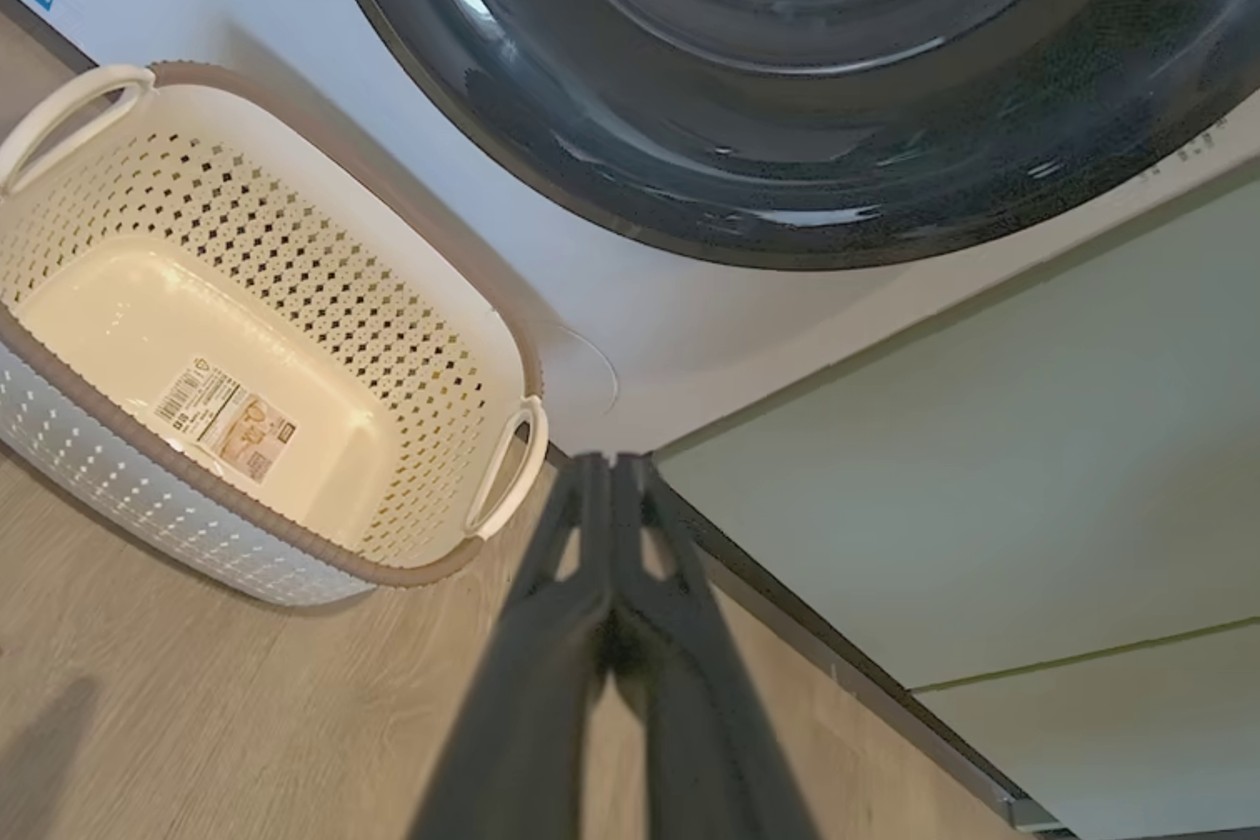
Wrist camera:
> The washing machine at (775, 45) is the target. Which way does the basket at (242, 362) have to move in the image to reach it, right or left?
Right
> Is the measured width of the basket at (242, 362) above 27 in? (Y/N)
N
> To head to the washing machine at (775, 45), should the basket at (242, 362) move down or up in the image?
Up
